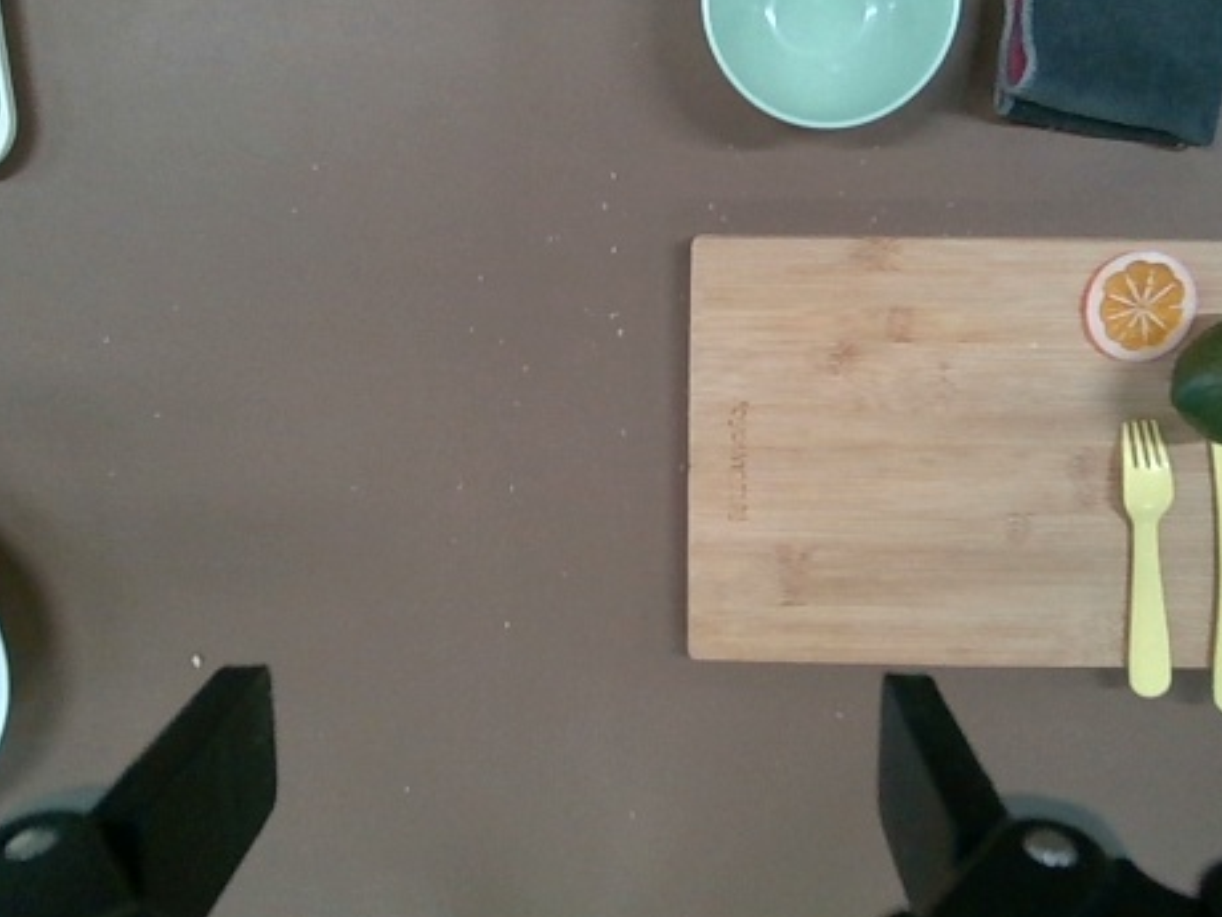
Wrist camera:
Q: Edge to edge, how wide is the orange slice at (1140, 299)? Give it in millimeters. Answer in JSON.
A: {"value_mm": 55}
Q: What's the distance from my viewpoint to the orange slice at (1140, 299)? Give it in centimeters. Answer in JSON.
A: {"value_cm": 52.9}
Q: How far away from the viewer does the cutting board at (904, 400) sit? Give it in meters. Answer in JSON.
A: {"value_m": 0.547}
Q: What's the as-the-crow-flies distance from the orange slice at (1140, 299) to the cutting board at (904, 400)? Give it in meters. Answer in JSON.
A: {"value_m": 0.131}
